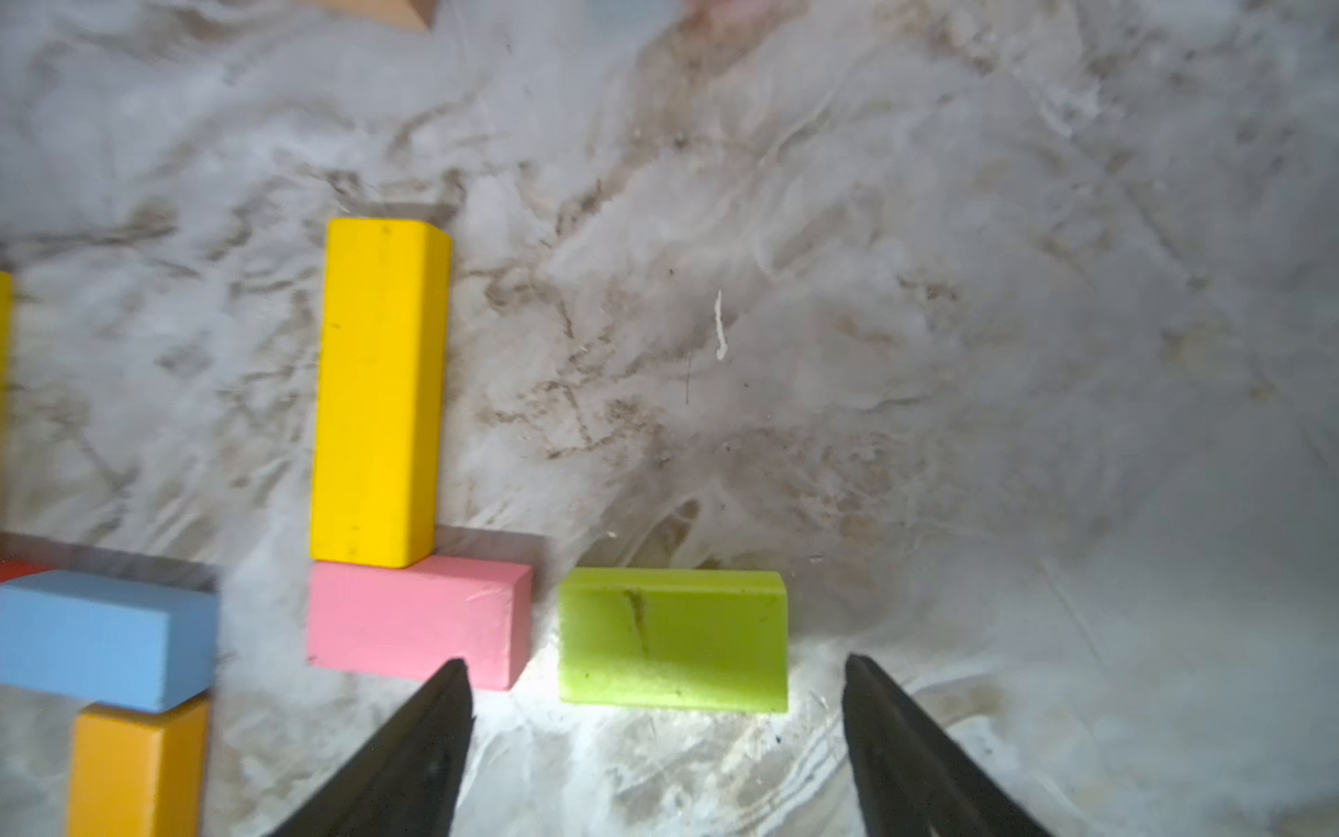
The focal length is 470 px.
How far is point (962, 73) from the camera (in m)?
0.13
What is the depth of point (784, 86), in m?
0.13
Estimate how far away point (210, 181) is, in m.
0.15
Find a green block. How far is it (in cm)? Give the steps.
Position in the image: (671, 636)
Endpoints: (558, 637), (787, 643)
Apparent span = sqrt((787 - 558)^2 + (643 - 637)^2) = 229 px
Actual span ≈ 5.9 cm
Depth = focal length * actual span / apparent span = 470 * 5.9 / 229 = 12.1 cm
